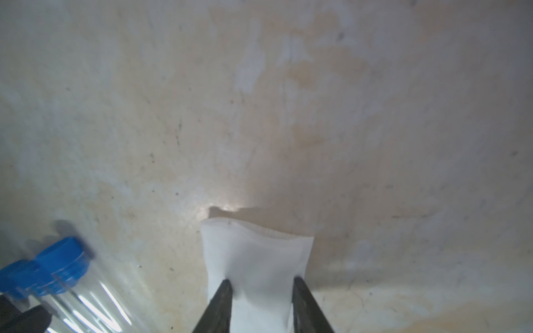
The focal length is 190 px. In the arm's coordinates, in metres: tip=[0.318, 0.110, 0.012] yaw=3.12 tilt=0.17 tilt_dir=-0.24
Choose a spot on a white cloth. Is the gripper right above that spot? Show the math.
White cloth: at (259, 257)
Where the gripper would land: (264, 283)
Gap right in the image: about -0.001 m
Gap up in the image: about 0.018 m
Image right, in the arm's axes = (cos(yaw), sin(yaw)) = (cos(3.12), sin(3.12)) = (-1.000, 0.022)
Image up, in the arm's axes = (-sin(yaw), cos(yaw)) = (-0.022, -1.000)
Move = gap right * image right + gap up * image up = -0.001 * (-1.000, 0.022) + 0.018 * (-0.022, -1.000) = (0.001, -0.018) m
New position = tip + move = (0.318, 0.110) + (0.001, -0.018) = (0.319, 0.092) m
Distance to move = sqrt(0.001^2 + (-0.018)^2) = 0.018 m
Lined up (within 0.02 m)? 0.018 < 0.02, so yes
